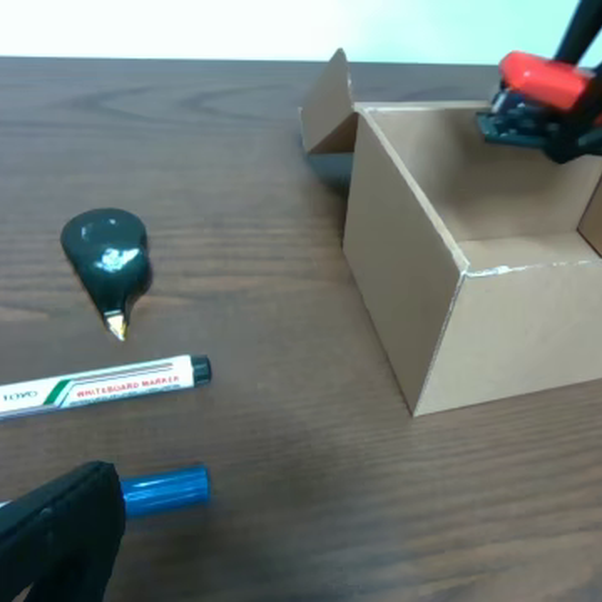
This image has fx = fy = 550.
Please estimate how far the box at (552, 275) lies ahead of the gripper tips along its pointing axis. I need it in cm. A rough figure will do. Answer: Depth-wise, along the approach, the box at (552, 275) lies in front of the fingers by 14 cm.
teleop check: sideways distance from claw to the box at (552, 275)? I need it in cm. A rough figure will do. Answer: The TCP must translate sideways to align with the box at (552, 275), by 8 cm right.
